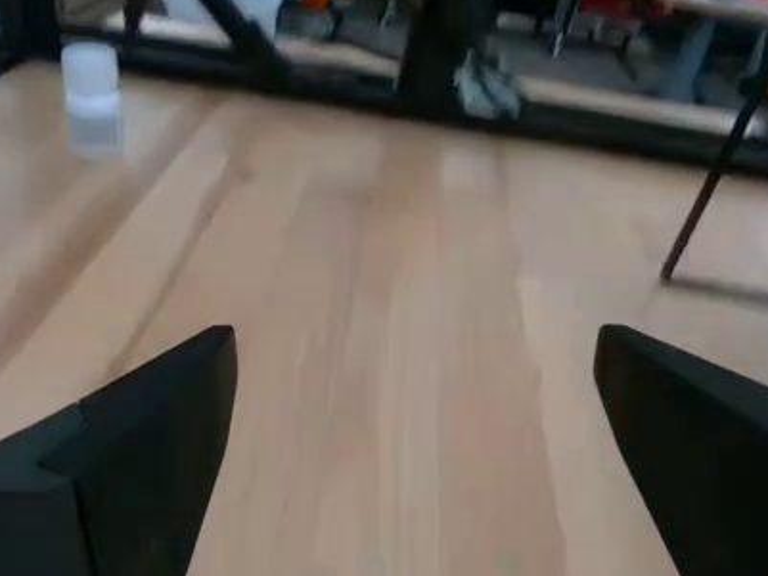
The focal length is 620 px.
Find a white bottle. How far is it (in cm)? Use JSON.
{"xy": [90, 58], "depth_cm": 39.0}
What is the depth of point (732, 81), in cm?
266.1
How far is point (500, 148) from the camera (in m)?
0.536
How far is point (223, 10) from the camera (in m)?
0.517
